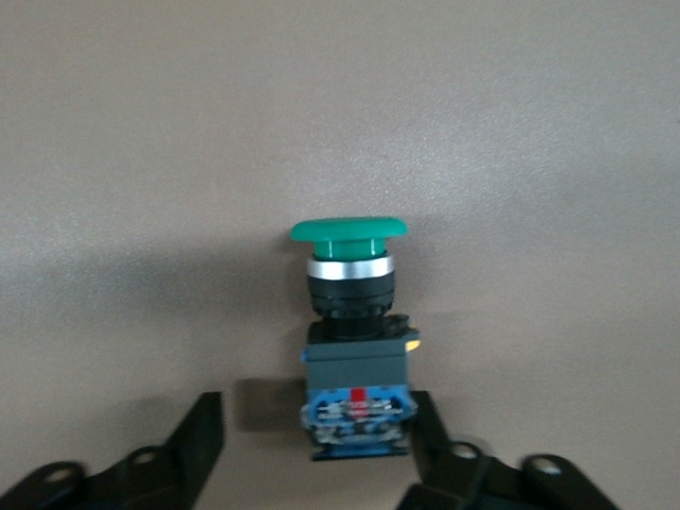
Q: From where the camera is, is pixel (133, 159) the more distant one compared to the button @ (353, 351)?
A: yep
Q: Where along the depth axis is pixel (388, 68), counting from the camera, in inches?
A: Maybe 5.8 in.
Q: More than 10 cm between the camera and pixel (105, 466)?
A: yep
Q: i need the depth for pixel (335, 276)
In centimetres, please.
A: 12.8 cm or so.
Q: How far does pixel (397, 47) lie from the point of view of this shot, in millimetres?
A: About 147 mm from the camera.
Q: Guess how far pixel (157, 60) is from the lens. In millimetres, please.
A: I'd estimate 148 mm.
